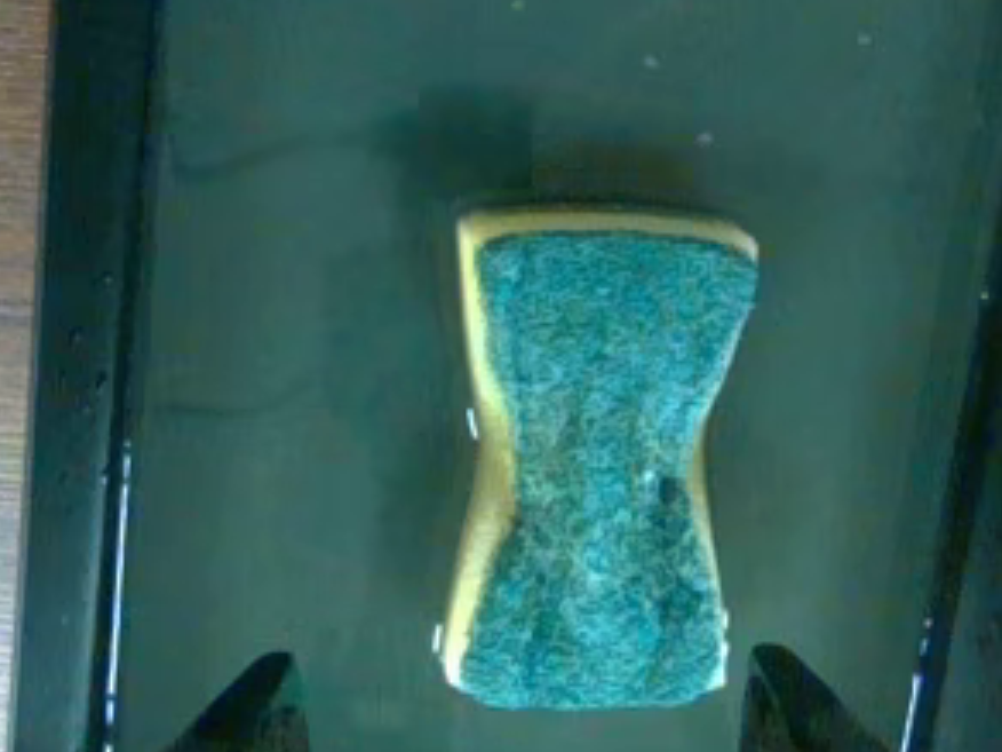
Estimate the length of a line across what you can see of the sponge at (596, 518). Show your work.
Actual size ≈ 9.4 cm
Endpoints: (588, 709), (609, 212)
Size in the image = √((609 - 588)² + (709 - 212)²) = 497 px
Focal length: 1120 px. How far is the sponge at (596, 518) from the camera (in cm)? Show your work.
Depth = focal length × actual size / size in the image = 1120 × 9.4 / 497 = 21.2 cm
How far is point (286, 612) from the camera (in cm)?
23.3
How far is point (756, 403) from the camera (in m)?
0.232
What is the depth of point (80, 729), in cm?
22.0
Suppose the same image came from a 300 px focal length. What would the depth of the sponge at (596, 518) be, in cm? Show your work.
Depth = focal length × actual size / size in the image = 300 × 9.4 / 497 = 5.7 cm
